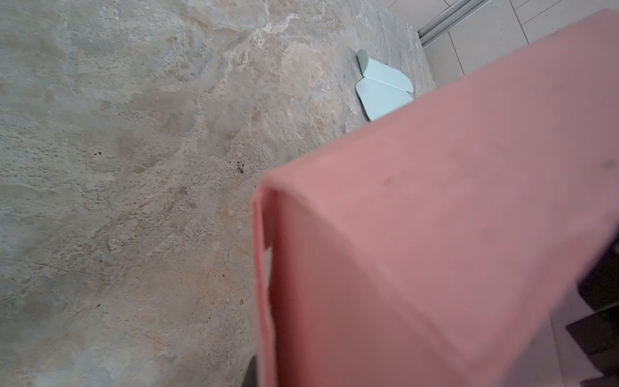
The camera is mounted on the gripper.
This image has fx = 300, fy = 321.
Guess how far the point at (172, 2) is from the lens. (in millimeters) Roughly is fine.
~275mm.
Find the real distance, not the image one, between the point at (129, 97) and the point at (465, 43). (in millimeters) Roughly is fine.
~802mm.
Depth to the point at (101, 144), please. (in millimeters) Roughly is fine.
~194mm.
